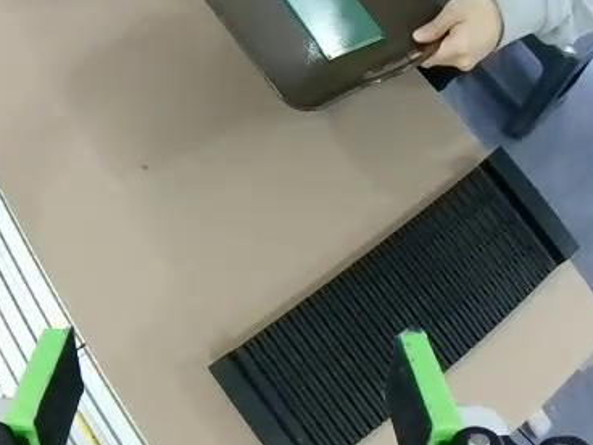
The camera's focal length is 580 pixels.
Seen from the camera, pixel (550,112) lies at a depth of 182.5 centimeters.
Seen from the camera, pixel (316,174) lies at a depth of 76.1 centimeters.
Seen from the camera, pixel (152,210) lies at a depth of 72.6 centimeters.
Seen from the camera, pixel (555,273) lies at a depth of 74.8 centimeters.
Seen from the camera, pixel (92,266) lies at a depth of 69.8 centimeters.
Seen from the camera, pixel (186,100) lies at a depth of 77.2 centimeters.
